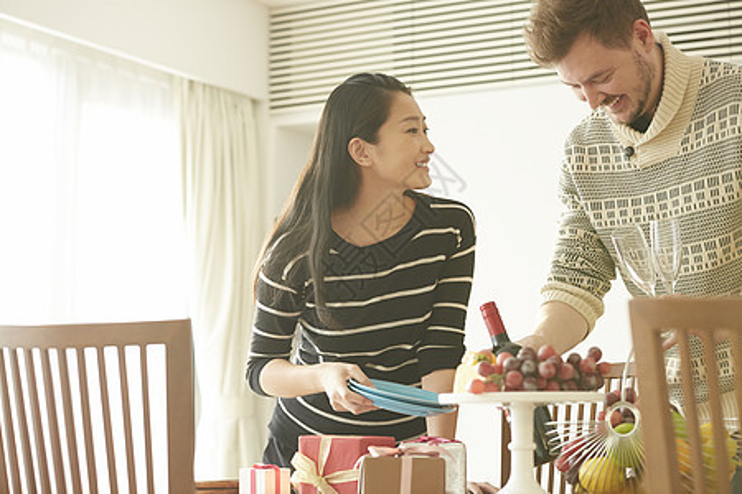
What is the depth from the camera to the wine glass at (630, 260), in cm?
131.4
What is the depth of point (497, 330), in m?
1.352
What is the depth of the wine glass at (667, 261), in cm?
131.2
